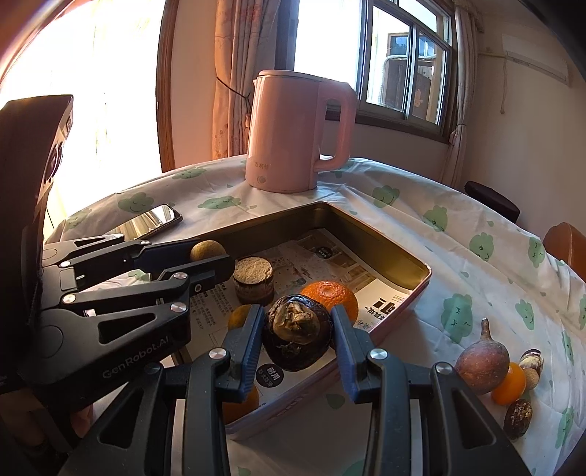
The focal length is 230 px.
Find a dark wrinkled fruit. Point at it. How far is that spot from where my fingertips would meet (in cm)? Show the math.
Where the fingertips would meet: at (297, 314), depth ≈ 12.9 cm
Dark wrinkled fruit: at (297, 328), depth ≈ 10.0 cm
Ahead = object depth - fingertip depth = 10.0 - 12.9 = -2.9 cm
Right of the fingertips ≈ 0.0 cm
Down from the fingertips ≈ -0.1 cm
Straight-line distance = √(ahead² + right² + down²) = √((-2.9)² + 0.0² + (-0.1)²) = 2.9 cm
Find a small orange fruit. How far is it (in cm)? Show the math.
Location: (328, 293)
Edge pixels: (308, 284), (358, 309)
Span in pixels = √((358 - 308)² + (309 - 284)²) = 56 px
Actual span ≈ 4.1 cm
Depth = focal length × actual span / span in pixels = 230 × 4.1 / 56 = 16.8 cm
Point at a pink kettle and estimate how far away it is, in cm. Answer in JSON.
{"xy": [284, 162], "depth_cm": 35.7}
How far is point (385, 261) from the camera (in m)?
0.212
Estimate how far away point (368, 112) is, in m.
1.200
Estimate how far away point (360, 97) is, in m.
1.134
